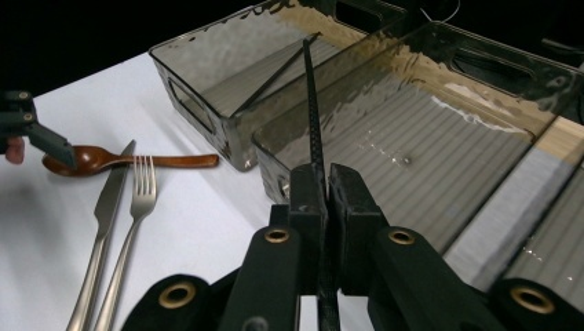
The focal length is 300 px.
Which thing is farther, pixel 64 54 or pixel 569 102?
pixel 64 54

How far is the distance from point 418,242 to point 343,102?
0.819 feet

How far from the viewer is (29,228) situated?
281mm

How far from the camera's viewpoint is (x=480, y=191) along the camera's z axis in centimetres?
27.6

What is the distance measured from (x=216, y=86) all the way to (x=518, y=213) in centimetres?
36.1

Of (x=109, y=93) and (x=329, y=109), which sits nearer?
(x=329, y=109)

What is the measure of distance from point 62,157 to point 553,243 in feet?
1.325

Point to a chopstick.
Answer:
(313,116)

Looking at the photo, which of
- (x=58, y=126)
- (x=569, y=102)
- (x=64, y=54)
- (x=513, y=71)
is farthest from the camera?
(x=64, y=54)

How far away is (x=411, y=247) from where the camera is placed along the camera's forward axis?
0.213ft

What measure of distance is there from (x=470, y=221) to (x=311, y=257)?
0.239 m

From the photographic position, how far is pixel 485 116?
33.2 centimetres

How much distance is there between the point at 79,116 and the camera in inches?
14.95

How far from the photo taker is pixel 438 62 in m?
0.351

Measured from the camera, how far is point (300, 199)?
0.080 m

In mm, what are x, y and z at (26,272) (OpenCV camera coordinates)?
(-226, 91, 254)

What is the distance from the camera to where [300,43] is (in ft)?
1.491

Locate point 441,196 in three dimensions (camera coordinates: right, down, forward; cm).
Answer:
(13.8, 2.9, 27.5)
